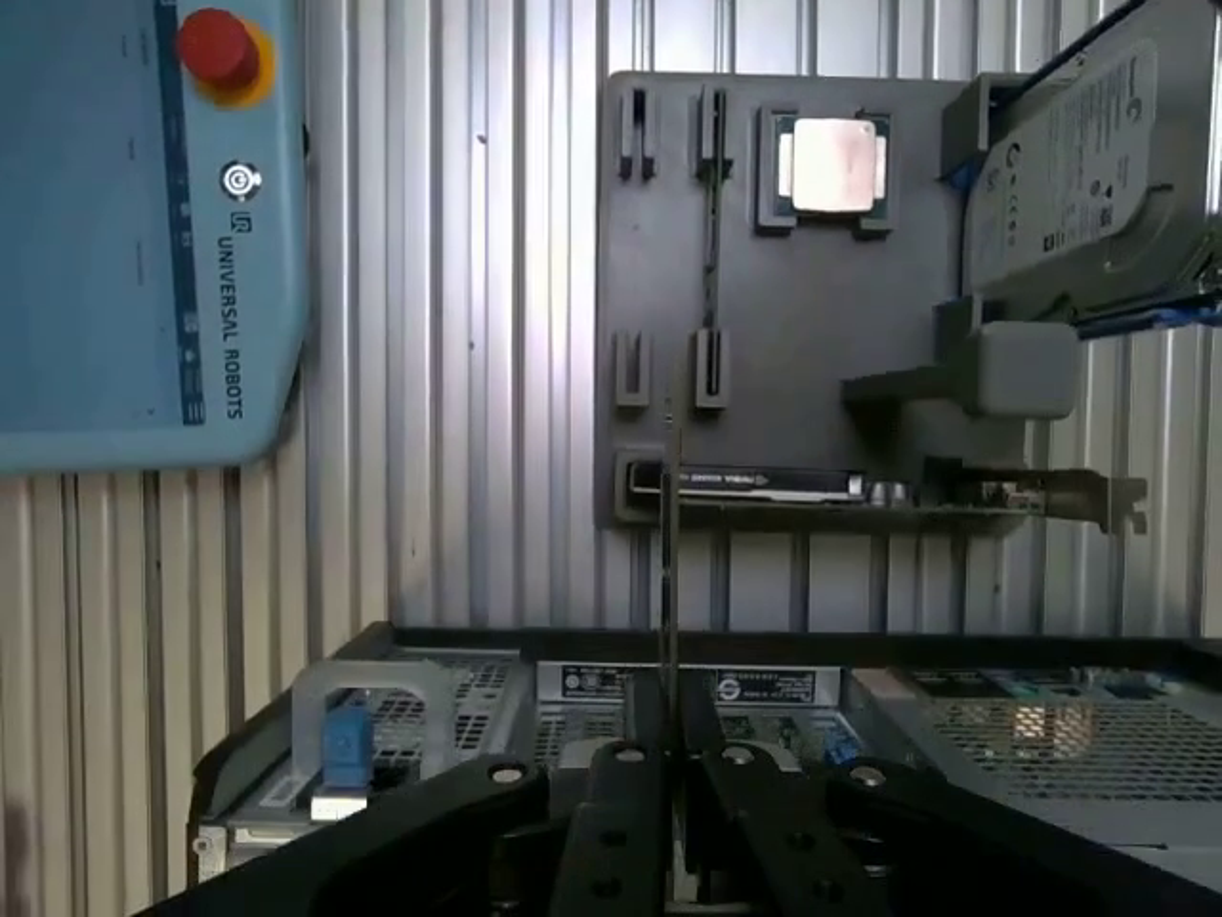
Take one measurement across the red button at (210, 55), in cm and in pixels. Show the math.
Actual span ≈ 2.8 cm
Opposite edges: (189, 70), (246, 32)
Apparent span = √((246 − 189)² + (70 − 32)²) = 69 px
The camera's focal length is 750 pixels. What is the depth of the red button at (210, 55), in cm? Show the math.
Depth = focal length × actual span / apparent span = 750 × 2.8 / 69 = 30.4 cm
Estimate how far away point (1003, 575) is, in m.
0.373
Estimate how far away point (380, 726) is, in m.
0.267
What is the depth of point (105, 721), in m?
0.370
